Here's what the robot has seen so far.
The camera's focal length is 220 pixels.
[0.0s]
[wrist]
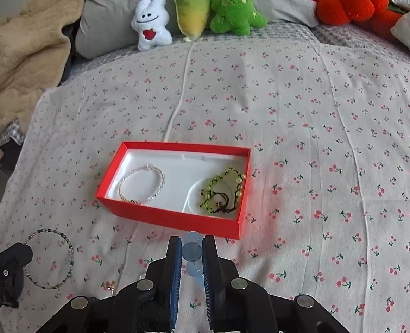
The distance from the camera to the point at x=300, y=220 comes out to 23.6 centimetres.
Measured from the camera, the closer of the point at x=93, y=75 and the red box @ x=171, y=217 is the red box @ x=171, y=217.
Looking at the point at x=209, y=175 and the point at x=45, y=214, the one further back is the point at x=45, y=214.
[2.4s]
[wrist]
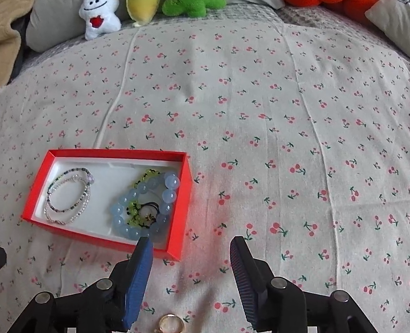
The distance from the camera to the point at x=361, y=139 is 24.8 centimetres.
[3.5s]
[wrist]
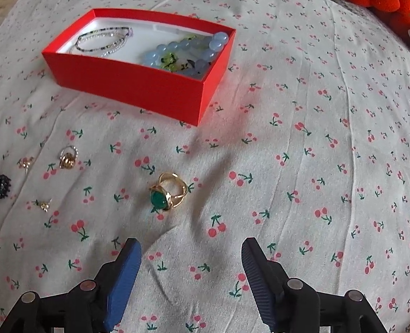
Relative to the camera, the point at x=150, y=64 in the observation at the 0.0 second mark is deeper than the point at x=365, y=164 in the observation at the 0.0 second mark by 22.4 centimetres.
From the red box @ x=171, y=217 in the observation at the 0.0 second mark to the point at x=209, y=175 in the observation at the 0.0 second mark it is 7.0 centimetres.
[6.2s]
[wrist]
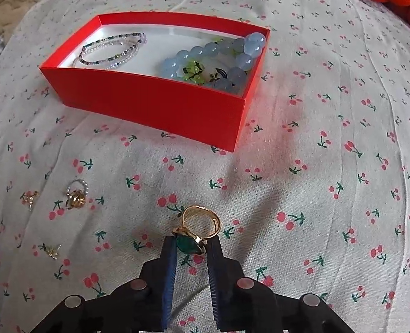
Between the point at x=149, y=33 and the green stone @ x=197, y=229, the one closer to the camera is the green stone @ x=197, y=229.
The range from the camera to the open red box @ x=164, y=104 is 13.8 centimetres.
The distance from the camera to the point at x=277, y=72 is 19.8 centimetres.
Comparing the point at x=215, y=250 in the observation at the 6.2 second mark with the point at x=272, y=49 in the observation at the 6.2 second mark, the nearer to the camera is the point at x=215, y=250 in the observation at the 6.2 second mark.
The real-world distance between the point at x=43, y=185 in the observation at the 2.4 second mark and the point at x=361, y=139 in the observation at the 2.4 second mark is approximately 42.7 centimetres.
